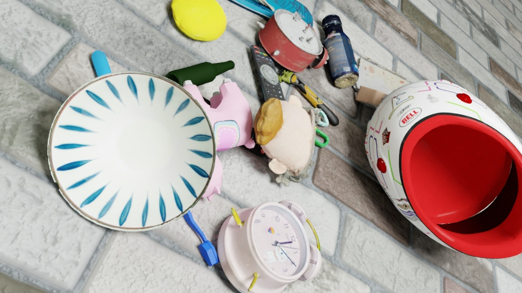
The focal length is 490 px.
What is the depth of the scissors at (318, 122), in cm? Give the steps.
Edge pixels: (292, 95), (323, 147)
Actual size across the view: about 10.2 cm
Size in pixels = sqrt((323 - 292)^2 + (147 - 95)^2) = 61 px
Distance from the camera = focal length * actual size / size in pixels = 490 * 10.2 / 61 = 81.9 cm
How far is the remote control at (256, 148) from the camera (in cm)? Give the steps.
Edge pixels: (204, 99), (266, 158)
Actual size across the view: about 12.9 cm
Size in pixels = sqrt((266 - 204)^2 + (158 - 99)^2) = 86 px
Distance from the camera = focal length * actual size / size in pixels = 490 * 12.9 / 86 = 73.5 cm
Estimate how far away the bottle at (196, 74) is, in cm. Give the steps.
Edge pixels: (171, 79), (234, 62)
Actual size across the view: about 9.7 cm
Size in pixels = sqrt((234 - 171)^2 + (79 - 62)^2) = 65 px
Distance from the camera = focal length * actual size / size in pixels = 490 * 9.7 / 65 = 73.1 cm
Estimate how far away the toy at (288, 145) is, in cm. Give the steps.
Edge pixels: (288, 99), (288, 185)
Actual size across the view: about 12.5 cm
Size in pixels = 185 - 99 = 86 px
Distance from the camera = focal length * actual size / size in pixels = 490 * 12.5 / 86 = 71.2 cm
